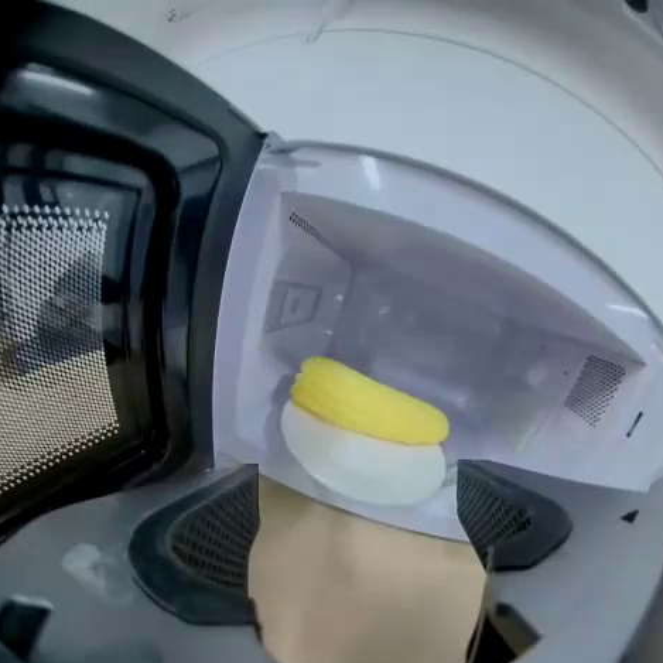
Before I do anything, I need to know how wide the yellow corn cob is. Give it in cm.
4 cm

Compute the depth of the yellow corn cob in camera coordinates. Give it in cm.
16 cm

